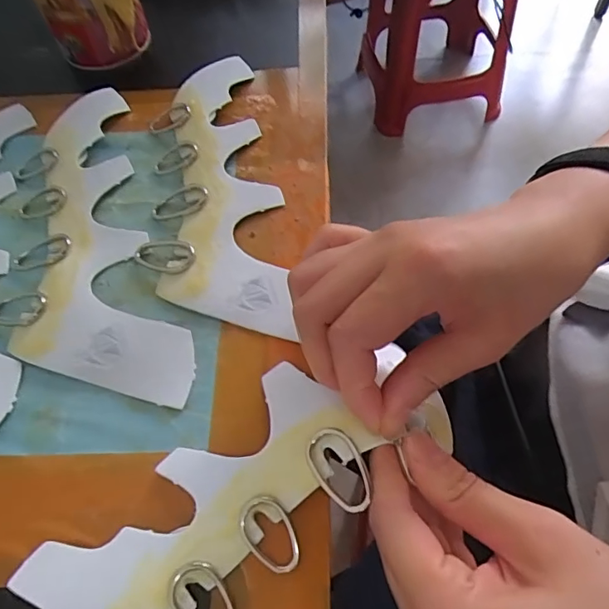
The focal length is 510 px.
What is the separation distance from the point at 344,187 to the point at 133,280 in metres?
1.091

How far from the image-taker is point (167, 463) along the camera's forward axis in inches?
8.47

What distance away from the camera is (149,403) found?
233 mm

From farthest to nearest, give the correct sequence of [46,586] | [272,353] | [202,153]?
[202,153] > [272,353] > [46,586]

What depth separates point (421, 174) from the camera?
1347mm

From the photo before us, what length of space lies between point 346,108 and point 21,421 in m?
1.531

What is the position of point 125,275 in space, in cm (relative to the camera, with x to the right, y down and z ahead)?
(-9.5, -1.5, 27.1)

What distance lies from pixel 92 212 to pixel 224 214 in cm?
7.7

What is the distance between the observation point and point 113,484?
21.5 centimetres

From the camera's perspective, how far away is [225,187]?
289mm

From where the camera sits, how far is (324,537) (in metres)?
0.200

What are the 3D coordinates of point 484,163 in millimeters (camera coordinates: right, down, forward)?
(451, -355, 1279)

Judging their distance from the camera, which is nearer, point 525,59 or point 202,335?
point 202,335

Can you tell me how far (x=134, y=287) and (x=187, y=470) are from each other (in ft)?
0.339

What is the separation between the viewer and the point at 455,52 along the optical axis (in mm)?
1621

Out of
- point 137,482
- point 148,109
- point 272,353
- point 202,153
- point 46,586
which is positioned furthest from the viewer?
point 148,109

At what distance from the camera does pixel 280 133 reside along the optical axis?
1.040 ft

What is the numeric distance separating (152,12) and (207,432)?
13.09 inches

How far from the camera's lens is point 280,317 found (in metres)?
0.249

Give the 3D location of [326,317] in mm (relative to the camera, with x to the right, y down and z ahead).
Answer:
(8, 5, 196)

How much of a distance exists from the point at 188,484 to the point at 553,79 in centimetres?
183.2

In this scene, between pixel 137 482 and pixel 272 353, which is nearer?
pixel 137 482

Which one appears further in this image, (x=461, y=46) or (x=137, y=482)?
(x=461, y=46)
